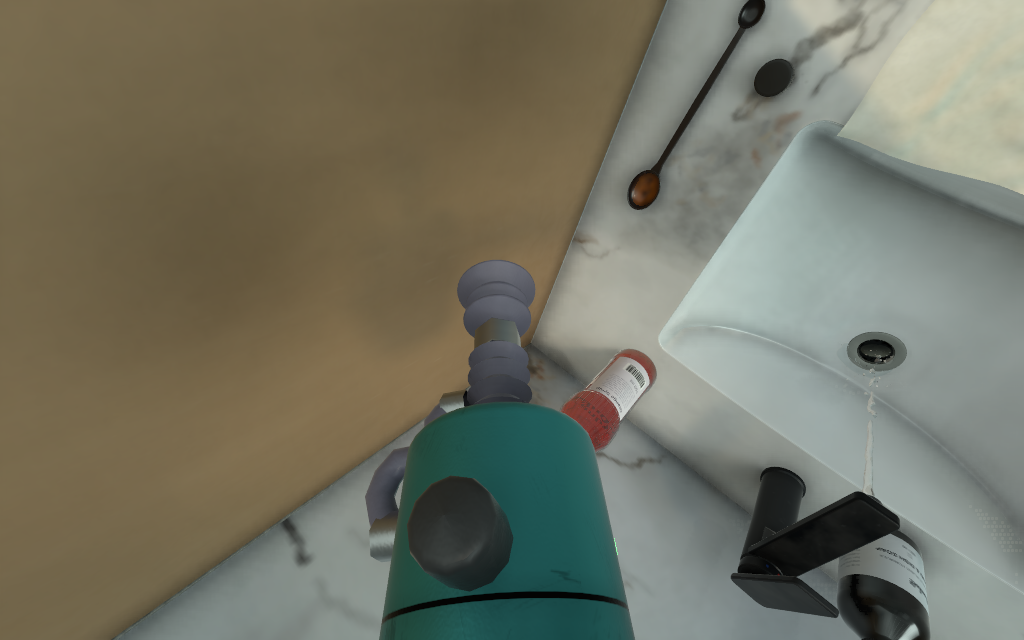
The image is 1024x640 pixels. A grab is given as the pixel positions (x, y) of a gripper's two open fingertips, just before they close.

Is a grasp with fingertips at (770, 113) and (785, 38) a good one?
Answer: Yes

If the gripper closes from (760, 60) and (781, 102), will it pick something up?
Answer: Yes

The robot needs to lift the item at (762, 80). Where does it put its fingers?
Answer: [[760, 108], [792, 44]]

